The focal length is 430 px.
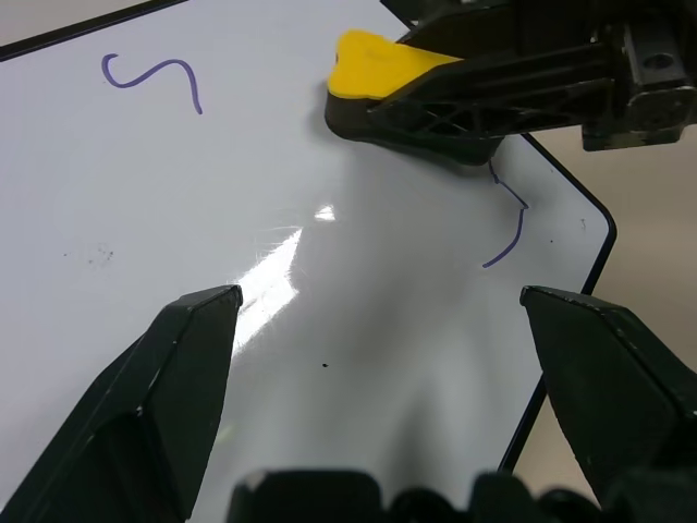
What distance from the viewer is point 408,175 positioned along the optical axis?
18.1 centimetres

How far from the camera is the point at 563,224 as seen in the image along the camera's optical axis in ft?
0.674

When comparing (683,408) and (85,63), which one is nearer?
(683,408)

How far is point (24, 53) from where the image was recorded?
145mm

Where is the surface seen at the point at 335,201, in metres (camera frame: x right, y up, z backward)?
(-0.005, 0.024, -0.167)

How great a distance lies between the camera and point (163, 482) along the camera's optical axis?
0.216 feet

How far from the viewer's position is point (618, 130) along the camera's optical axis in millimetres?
130

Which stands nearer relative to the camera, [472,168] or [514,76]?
[514,76]

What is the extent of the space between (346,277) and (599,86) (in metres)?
0.097

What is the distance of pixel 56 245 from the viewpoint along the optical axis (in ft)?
0.421

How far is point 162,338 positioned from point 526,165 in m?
0.191

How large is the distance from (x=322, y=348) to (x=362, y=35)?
4.56 inches

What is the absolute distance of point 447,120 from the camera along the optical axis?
0.456 feet

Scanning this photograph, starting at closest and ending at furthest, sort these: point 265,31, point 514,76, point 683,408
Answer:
point 683,408
point 514,76
point 265,31

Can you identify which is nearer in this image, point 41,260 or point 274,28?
point 41,260

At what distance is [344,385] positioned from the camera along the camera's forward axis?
0.142 m

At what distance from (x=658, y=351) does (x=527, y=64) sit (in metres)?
0.087

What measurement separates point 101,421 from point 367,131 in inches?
5.45

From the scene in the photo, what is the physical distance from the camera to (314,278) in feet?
0.498

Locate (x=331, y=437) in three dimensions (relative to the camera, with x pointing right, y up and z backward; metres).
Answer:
(-0.005, -0.055, -0.134)

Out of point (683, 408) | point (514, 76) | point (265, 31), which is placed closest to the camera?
point (683, 408)

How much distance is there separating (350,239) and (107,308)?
84mm

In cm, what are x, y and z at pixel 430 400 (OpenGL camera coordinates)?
(2.8, -4.8, -14.9)
